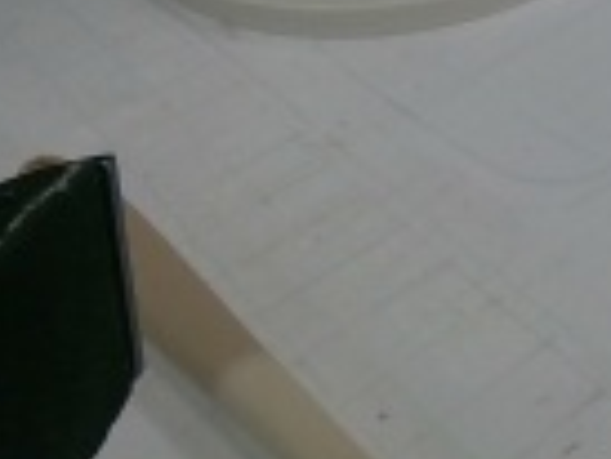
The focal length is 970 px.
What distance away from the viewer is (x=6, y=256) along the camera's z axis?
0.076 metres

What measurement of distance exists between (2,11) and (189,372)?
22.1 centimetres

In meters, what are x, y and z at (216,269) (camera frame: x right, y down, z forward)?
(-0.023, 0.011, 0.278)

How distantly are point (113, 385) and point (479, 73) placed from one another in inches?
10.00

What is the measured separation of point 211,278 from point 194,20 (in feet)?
0.468

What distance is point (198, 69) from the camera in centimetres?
35.4

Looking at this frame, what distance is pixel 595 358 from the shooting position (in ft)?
0.753

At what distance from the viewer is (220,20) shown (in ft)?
1.230

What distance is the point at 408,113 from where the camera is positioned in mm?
314

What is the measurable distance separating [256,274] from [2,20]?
0.195 m

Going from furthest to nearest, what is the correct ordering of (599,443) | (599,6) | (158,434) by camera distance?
1. (599,6)
2. (158,434)
3. (599,443)

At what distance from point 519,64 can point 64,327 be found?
264mm

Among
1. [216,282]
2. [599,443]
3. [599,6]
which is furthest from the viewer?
[599,6]

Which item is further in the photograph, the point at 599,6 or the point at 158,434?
the point at 599,6

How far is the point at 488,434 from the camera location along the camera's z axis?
221mm

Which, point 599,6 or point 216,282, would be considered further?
point 599,6

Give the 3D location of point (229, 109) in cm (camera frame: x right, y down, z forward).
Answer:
(-2.4, -4.1, 33.2)

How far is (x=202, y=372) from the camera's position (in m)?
0.251

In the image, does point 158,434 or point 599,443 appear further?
point 158,434

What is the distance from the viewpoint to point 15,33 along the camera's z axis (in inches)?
15.60

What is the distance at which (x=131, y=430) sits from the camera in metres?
0.243

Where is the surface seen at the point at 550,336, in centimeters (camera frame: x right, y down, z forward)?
(6.1, 2.7, 23.7)

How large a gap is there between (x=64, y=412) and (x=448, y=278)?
0.607 ft
